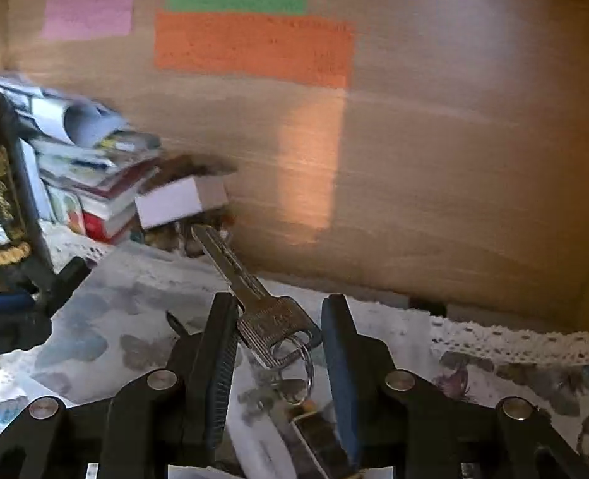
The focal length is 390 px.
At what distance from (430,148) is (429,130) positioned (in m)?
0.017

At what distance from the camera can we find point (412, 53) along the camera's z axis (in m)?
0.301

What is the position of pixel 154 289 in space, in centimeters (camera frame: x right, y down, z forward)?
(-13.3, 4.9, 35.5)

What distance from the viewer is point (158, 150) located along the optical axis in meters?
0.393

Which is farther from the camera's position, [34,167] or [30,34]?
[30,34]

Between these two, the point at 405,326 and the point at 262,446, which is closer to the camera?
the point at 262,446

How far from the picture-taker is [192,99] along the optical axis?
37.3 cm

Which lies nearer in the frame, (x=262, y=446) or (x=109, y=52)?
(x=262, y=446)

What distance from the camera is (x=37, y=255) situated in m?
0.333

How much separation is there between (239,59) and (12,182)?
0.244 metres

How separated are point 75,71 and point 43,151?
0.464 feet

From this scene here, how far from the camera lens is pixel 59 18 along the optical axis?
1.151 feet

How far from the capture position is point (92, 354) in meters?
0.286

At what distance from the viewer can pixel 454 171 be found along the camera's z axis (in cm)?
34.4

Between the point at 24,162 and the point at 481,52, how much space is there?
42.6 cm

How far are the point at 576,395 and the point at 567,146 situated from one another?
234 millimetres

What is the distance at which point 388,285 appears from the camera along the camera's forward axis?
423 millimetres

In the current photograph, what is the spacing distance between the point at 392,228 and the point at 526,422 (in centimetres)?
33.6

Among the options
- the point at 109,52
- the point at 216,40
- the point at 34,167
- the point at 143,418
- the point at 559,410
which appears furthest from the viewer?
the point at 109,52

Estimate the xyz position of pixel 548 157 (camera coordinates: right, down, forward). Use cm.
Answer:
(24.3, -7.3, 30.8)

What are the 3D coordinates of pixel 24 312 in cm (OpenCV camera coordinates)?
(-13.1, 3.8, 15.6)

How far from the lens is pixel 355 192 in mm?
382

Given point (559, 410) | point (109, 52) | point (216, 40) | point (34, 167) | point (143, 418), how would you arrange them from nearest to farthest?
point (143, 418), point (559, 410), point (34, 167), point (216, 40), point (109, 52)
